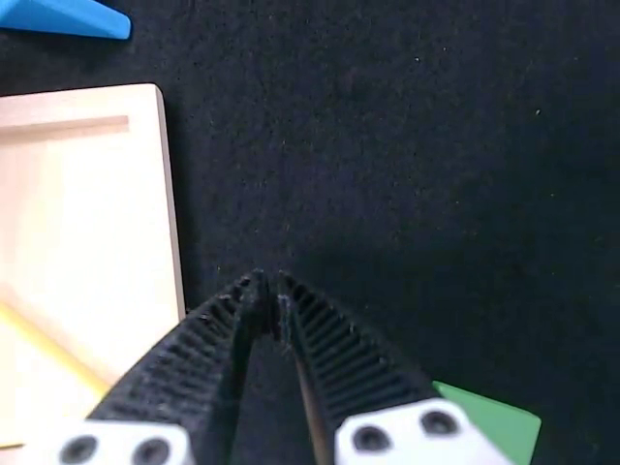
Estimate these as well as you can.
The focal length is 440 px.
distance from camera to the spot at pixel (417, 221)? 6.2 in
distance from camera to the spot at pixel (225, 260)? 6.0 in
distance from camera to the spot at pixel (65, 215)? 6.0 in
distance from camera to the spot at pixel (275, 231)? 6.1 in
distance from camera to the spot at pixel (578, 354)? 6.1 in
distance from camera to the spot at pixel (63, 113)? 6.0 in
